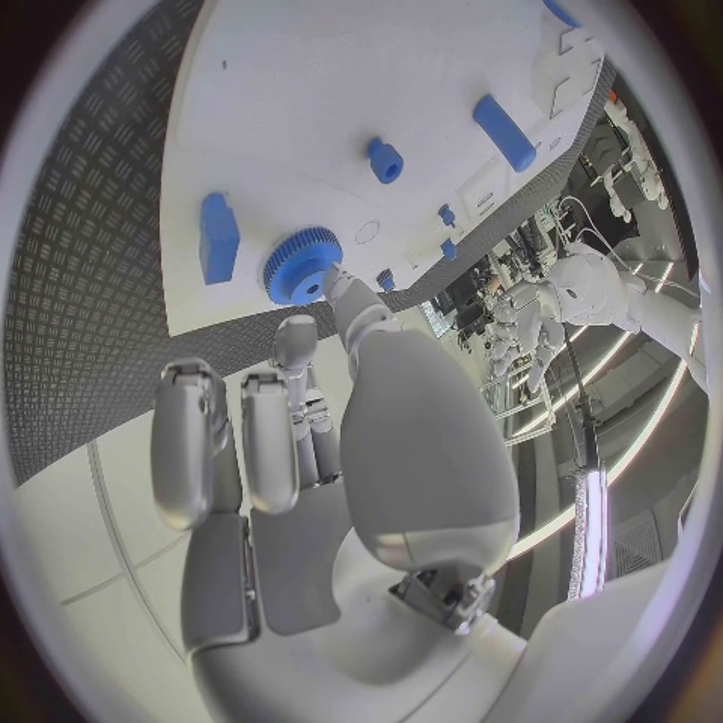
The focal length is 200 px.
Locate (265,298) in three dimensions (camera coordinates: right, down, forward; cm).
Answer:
(-7.6, -4.4, 16.1)

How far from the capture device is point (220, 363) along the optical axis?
0.21m

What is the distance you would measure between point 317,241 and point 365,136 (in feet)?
0.19

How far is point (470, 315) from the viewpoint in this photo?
182.3 centimetres

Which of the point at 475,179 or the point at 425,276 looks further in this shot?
the point at 425,276

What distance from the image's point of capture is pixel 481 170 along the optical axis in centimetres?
14.4

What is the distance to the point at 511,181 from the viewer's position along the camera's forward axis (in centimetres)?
18.1

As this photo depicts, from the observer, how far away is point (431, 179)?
0.13 m

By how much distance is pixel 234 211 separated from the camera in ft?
0.26

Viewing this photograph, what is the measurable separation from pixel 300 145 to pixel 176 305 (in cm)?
10.6

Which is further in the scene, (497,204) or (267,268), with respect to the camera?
(497,204)

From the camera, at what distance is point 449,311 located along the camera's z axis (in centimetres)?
198.5

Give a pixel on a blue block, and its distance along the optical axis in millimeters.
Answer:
(219, 237), 59 millimeters

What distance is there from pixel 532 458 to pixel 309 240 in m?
3.52

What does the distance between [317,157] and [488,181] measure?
0.20m

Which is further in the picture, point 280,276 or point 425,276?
point 425,276

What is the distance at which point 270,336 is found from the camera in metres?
0.24

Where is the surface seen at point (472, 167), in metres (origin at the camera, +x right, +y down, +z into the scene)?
(0.109, -0.146, 0.138)
